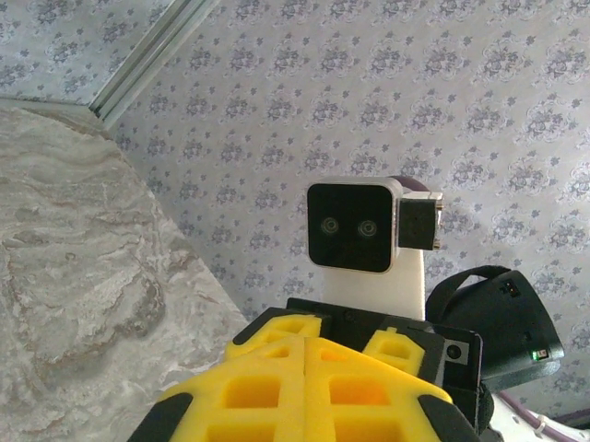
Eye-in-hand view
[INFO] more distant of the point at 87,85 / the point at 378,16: The point at 87,85.
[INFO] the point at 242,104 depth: 68.8 cm.
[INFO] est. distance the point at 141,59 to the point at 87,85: 11.4 cm.
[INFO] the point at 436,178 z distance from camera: 61.7 cm.
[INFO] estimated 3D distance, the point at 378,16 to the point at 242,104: 28.1 cm.
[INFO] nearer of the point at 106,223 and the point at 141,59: The point at 106,223.
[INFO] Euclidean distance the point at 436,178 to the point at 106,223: 55.4 cm.
